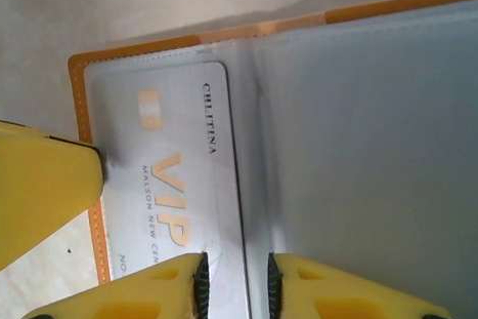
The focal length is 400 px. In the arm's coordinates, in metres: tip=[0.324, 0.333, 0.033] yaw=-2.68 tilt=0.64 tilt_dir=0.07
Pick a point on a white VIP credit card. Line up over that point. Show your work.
White VIP credit card: pixel (160, 120)
Where the gripper would land: (262, 252)
Error right in the picture ≈ -0.033 m
Error up in the picture ≈ 0.030 m
Picture right, in the arm's axes = (cos(yaw), sin(yaw)) = (cos(-2.68), sin(-2.68)) = (-0.895, -0.445)
Picture up, in the arm's axes = (-sin(yaw), cos(yaw)) = (0.445, -0.895)
Move = error right × picture right + error up × picture up = -0.033 × (-0.895, -0.445) + 0.030 × (0.445, -0.895) = (0.043, -0.012) m
Target = tip + move = (0.324, 0.333) + (0.043, -0.012) = (0.367, 0.321) m
Length of the move = √(0.043² + (-0.012)²) = 0.045 m
Already lined up (within 0.02 m)? 0.045 ≥ 0.02, so no
